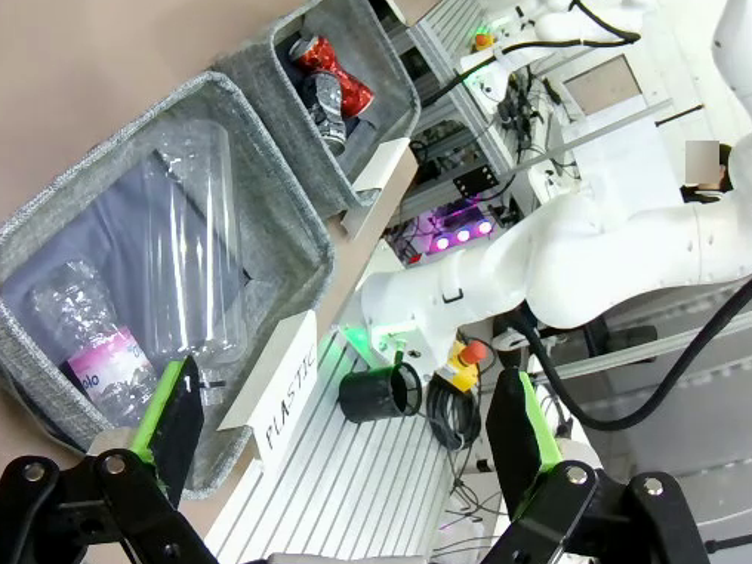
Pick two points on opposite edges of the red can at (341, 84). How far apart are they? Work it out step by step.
Actual size ≈ 11.9 cm
Edges: (300, 40), (365, 109)
Size in the image = sqrt((365 - 300)^2 + (109 - 40)^2) = 95 px
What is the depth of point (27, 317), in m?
0.367
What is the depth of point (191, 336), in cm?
46.3
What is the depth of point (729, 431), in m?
1.791
